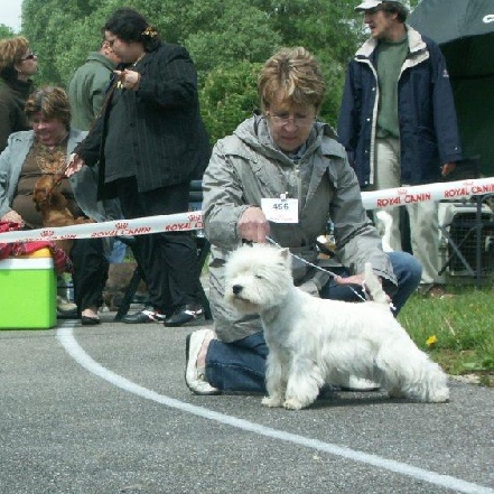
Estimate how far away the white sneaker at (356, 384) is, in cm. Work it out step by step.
Edge pixels: (340, 383), (379, 387)
Physical size parallel to the image plane ≈ 21.2 cm
Size in pixels = √((379 - 340)² + (387 - 383)²) = 39 px
Focal length ≈ 1400 px
Depth = focal length · physical size / size in pixels = 1400 · 21.2 / 39 = 761.0 cm
